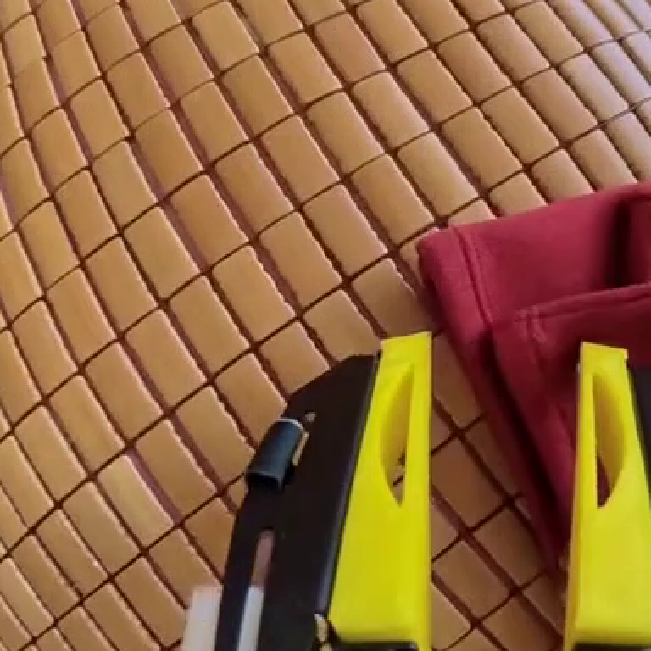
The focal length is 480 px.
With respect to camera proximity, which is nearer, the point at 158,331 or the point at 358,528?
the point at 358,528

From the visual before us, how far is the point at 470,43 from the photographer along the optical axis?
0.211 metres

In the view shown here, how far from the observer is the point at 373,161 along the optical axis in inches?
8.34

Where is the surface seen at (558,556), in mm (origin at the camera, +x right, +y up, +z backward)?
(94, -102, -172)

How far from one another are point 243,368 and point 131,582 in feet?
0.373

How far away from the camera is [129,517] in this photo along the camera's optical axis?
8.11 inches

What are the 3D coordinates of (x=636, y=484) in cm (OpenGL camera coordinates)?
(5.2, -2.8, -6.6)

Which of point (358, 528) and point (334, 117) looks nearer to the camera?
point (358, 528)

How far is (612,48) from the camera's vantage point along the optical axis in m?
0.203

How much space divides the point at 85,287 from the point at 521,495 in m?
0.219

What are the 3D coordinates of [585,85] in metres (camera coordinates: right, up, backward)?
(0.124, 0.128, -0.202)

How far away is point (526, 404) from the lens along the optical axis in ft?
0.572

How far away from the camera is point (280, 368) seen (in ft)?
0.681

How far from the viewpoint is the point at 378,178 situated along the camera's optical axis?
21.1 centimetres

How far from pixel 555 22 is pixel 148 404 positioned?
0.277 m

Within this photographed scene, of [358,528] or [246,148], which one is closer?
[358,528]

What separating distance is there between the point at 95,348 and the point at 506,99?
0.224 meters

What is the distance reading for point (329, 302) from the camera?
0.682 feet

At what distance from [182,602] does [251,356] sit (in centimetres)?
11.7

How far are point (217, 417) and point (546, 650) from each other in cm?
18.5

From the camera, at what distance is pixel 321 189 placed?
0.213 m
